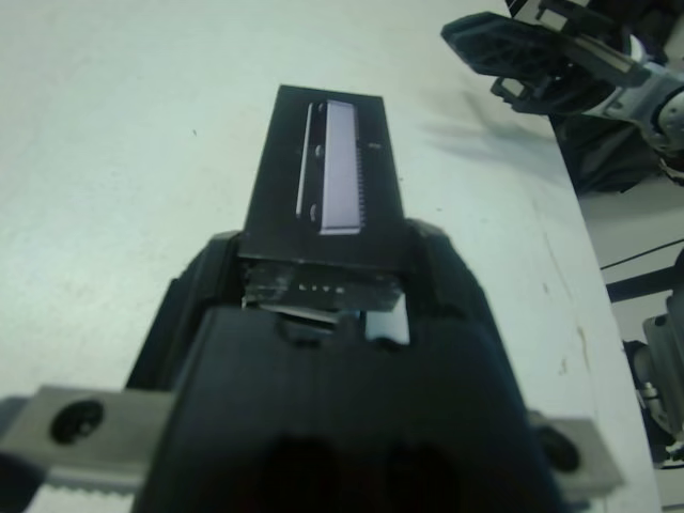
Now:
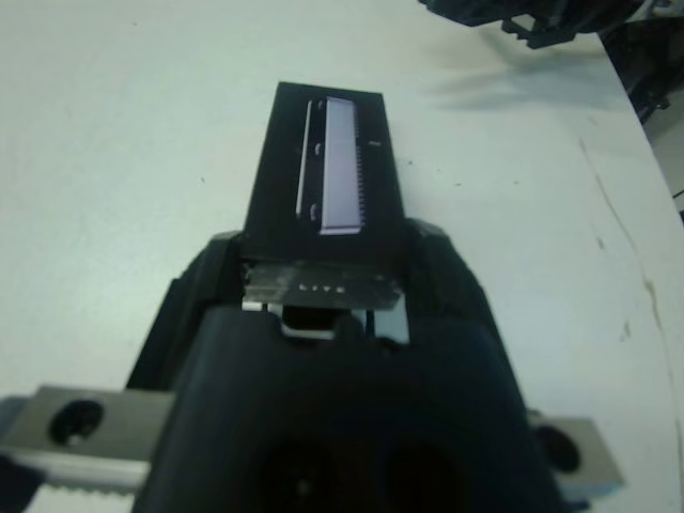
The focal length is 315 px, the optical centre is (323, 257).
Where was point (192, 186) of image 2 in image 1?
[180, 141]
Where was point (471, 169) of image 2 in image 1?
[450, 201]
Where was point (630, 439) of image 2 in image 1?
hidden
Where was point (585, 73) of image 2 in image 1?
[540, 151]
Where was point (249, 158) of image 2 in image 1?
[247, 132]
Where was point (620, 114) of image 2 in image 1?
[563, 190]
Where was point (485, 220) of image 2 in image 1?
[458, 247]
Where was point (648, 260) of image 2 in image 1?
[580, 310]
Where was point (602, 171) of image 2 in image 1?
[548, 230]
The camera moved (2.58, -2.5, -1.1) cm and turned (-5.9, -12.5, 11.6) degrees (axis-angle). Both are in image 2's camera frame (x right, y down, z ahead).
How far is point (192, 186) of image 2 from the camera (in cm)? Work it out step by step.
Match in image 1: (180, 141)
Lens distortion: small
With the camera's turn undone = (180, 141) rotated by (5.9, 12.5, -11.6) degrees = (230, 137)
Parallax in y = 137 - 186 = -49 px
Pixels from centre = 137 - 257 = -120 px
Depth = (focal length * move down - pixels from centre * move ahead) / parallax = (315 * (-2.5) - (-120) * (-1.1)) / (-49) = (-787.5 - 132) / (-49) = -919.5 / (-49) = 18.8 cm
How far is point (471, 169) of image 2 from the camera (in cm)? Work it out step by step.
Match in image 1: (450, 201)
Lens distortion: small
With the camera's turn undone = (450, 201) rotated by (5.9, 12.5, -11.6) degrees = (524, 122)
Parallax in x = 524 - 471 = 53 px
Pixels from centre = 524 - 323 = 201 px
Depth = (focal length * move right - pixels from centre * move ahead) / parallax = (315 * 2.58 - 201 * (-1.1)) / 53 = (812.7 - (-221.1)) / 53 = 1033.8 / 53 = 19.5 cm
